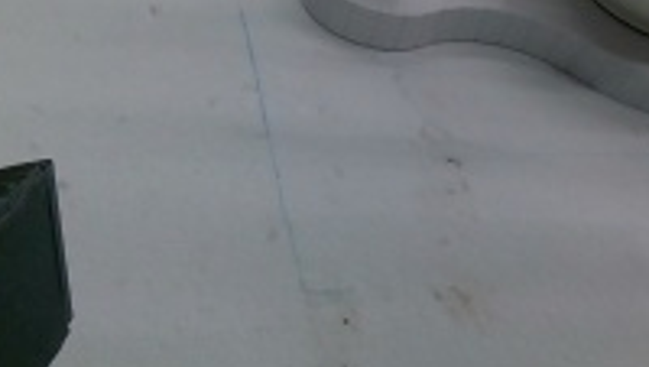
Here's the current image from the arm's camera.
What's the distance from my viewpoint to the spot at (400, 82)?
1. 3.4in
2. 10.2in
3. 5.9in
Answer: 2
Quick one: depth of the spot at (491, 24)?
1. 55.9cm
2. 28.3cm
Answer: 2
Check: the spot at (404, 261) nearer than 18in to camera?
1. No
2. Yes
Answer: 2
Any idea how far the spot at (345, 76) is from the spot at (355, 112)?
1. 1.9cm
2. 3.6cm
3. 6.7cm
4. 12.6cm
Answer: 1
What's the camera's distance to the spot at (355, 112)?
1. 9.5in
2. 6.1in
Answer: 1
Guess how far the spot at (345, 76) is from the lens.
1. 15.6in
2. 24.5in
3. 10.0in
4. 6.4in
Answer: 3
